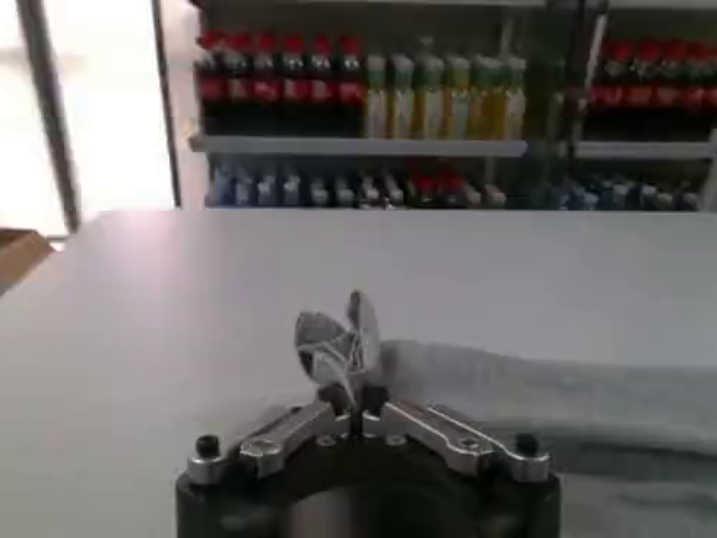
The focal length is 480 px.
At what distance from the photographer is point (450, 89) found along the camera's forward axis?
1.265 m

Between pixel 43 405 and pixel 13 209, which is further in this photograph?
pixel 13 209

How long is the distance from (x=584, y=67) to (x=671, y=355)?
3.215 feet

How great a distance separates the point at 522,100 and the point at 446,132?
20.4 cm

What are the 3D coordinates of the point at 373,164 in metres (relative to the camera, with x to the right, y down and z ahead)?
(0.043, -0.329, 1.536)

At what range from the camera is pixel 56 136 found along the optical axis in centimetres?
176.7

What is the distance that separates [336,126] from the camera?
128.4 centimetres

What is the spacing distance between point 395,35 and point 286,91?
1.646 feet

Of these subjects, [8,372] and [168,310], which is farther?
[168,310]

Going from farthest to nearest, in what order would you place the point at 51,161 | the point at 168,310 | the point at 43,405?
the point at 51,161 > the point at 168,310 > the point at 43,405

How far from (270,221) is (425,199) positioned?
0.886 m

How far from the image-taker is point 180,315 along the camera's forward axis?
1.133 feet

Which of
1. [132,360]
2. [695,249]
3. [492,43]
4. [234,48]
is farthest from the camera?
[492,43]

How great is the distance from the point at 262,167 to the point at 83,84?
33.56 inches

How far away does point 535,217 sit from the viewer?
57.0 cm

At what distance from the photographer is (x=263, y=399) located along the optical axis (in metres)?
0.270

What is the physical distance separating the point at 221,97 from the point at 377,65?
1.333 ft

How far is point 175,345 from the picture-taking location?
1.023 ft

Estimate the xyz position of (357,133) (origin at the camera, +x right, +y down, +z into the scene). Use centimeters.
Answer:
(-0.6, -35.6, 128.1)

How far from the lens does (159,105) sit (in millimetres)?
1779

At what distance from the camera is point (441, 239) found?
0.500 m

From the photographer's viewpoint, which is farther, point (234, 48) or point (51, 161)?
point (51, 161)

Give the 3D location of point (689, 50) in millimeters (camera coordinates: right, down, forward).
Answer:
(892, -590, 1372)
